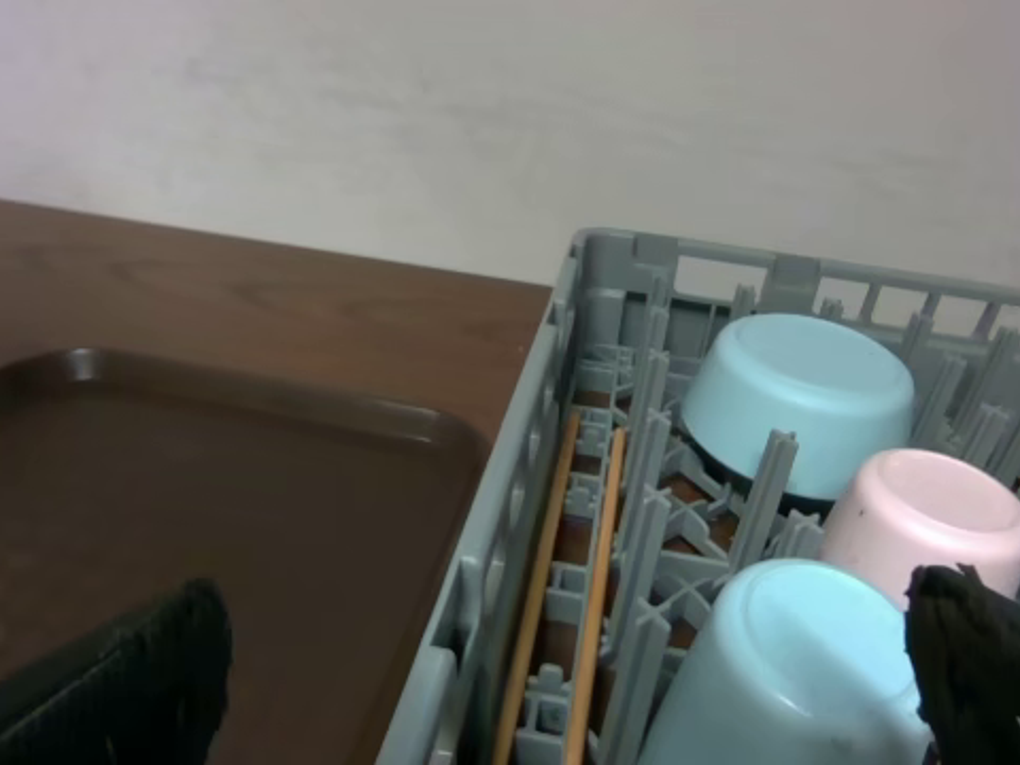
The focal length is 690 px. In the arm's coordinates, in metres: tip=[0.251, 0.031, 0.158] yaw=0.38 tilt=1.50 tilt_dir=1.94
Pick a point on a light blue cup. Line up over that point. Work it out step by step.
Light blue cup: at (797, 375)
Spot straight below the gripper: below the image
Offset right in the image ≈ 0.121 m
Offset up in the image ≈ 0.219 m
Image right, in the arm's axes = (cos(yaw), sin(yaw)) = (cos(0.38), sin(0.38)) = (0.929, 0.371)
Image up, in the arm's axes = (-sin(yaw), cos(yaw)) = (-0.371, 0.929)
Move = offset right * image right + offset up * image up = 0.121 * (0.929, 0.371) + 0.219 * (-0.371, 0.929) = (0.031, 0.248) m
New position = tip + move = (0.251, 0.031) + (0.031, 0.248) = (0.282, 0.279) m
Length of the move = sqrt(0.031^2 + 0.248^2) = 0.250 m
Already lined up (within 0.02 m)? 0.250 >= 0.02, so no
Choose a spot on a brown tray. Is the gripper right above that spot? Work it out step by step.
Brown tray: at (113, 474)
Spot straight below the gripper: below the image
Offset right in the image ≈ -0.214 m
Offset up in the image ≈ 0.217 m
Image right, in the arm's axes = (cos(yaw), sin(yaw)) = (cos(0.38), sin(0.38)) = (0.929, 0.371)
Image up, in the arm's axes = (-sin(yaw), cos(yaw)) = (-0.371, 0.929)
Move = offset right * image right + offset up * image up = -0.214 * (0.929, 0.371) + 0.217 * (-0.371, 0.929) = (-0.279, 0.122) m
New position = tip + move = (0.251, 0.031) + (-0.279, 0.122) = (-0.028, 0.153) m
Length of the move = sqrt((-0.279)^2 + 0.122^2) = 0.305 m
Lined up (within 0.02 m)? 0.305 >= 0.02, so no
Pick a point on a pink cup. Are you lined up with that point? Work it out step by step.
Pink cup: at (925, 513)
Spot straight below the gripper: below the image
Offset right in the image ≈ 0.126 m
Offset up in the image ≈ 0.109 m
Image right, in the arm's axes = (cos(yaw), sin(yaw)) = (cos(0.38), sin(0.38)) = (0.929, 0.371)
Image up, in the arm's axes = (-sin(yaw), cos(yaw)) = (-0.371, 0.929)
Move = offset right * image right + offset up * image up = 0.126 * (0.929, 0.371) + 0.109 * (-0.371, 0.929) = (0.077, 0.148) m
New position = tip + move = (0.251, 0.031) + (0.077, 0.148) = (0.328, 0.179) m
Length of the move = sqrt(0.077^2 + 0.148^2) = 0.167 m
Lined up (within 0.02 m)? 0.167 >= 0.02, so no
